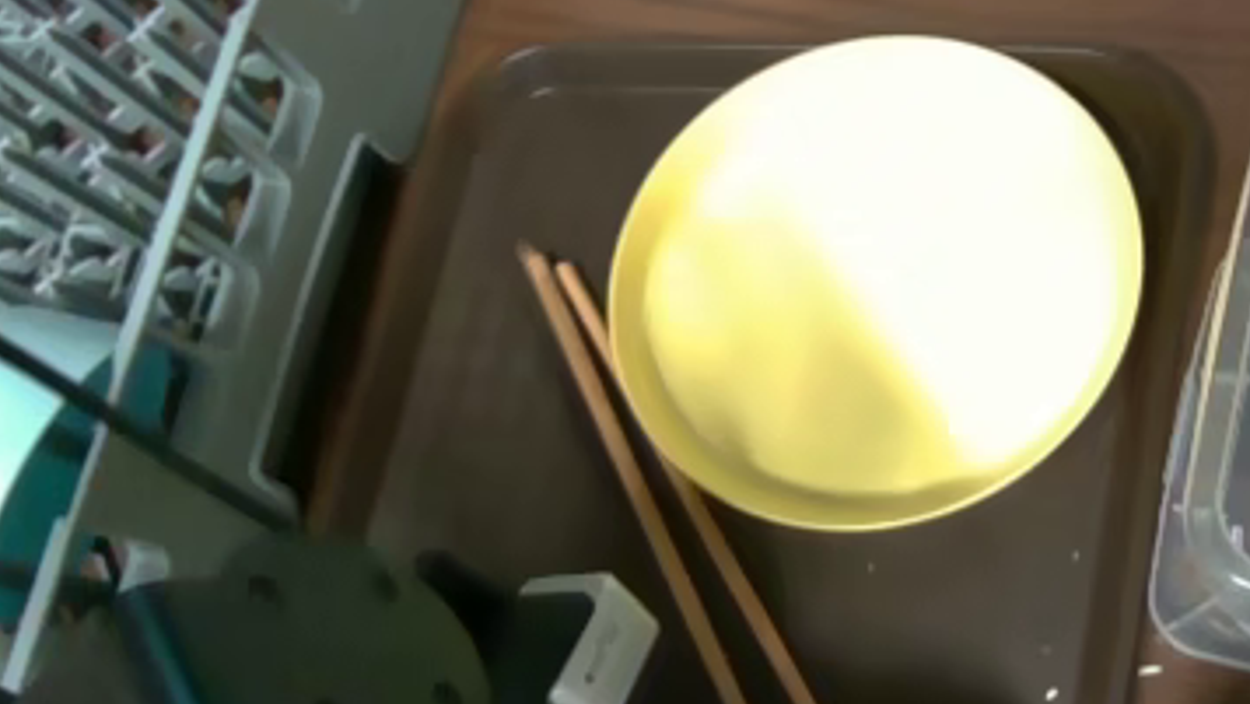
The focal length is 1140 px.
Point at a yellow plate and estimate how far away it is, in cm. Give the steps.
Position in the image: (877, 274)
Opposite edges: (610, 283), (1139, 283)
Apparent size = 1139 - 610 = 529 px
Physical size ≈ 18.5 cm
Depth = focal length * physical size / apparent size = 1140 * 18.5 / 529 = 39.9 cm
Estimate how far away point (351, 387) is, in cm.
46.9
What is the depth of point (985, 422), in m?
0.385
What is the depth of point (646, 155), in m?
0.455
